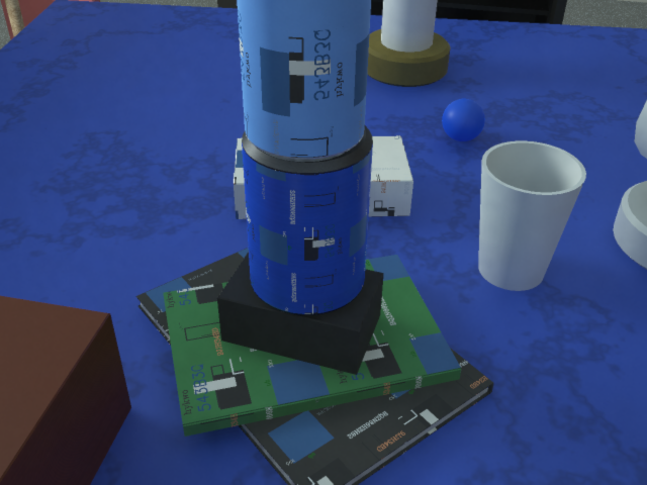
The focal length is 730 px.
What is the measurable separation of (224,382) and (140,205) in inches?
9.68

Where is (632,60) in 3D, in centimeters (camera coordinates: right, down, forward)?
(38.9, -23.0, 91.8)

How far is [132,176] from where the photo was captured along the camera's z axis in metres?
0.69

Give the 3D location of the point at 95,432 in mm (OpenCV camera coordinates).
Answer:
(-131, 109, 421)

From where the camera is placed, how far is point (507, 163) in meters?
0.56

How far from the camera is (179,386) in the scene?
458mm

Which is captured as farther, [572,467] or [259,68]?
[572,467]

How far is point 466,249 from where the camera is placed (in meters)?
0.61

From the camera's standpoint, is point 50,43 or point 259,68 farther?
point 50,43

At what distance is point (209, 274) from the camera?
0.56 metres

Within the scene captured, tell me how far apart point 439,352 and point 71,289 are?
0.925ft

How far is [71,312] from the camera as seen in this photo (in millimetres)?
418

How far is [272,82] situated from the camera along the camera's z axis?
0.36 m

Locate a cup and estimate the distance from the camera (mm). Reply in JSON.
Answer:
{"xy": [524, 215], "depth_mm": 513}

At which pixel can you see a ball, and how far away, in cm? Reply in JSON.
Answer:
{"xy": [463, 119], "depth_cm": 71.9}

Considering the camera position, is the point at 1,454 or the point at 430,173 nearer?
the point at 1,454

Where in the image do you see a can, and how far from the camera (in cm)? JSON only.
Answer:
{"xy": [307, 227], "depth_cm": 40.6}

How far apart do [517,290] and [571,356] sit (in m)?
0.07

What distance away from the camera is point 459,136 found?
73.0 centimetres

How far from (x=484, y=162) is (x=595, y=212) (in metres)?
0.18
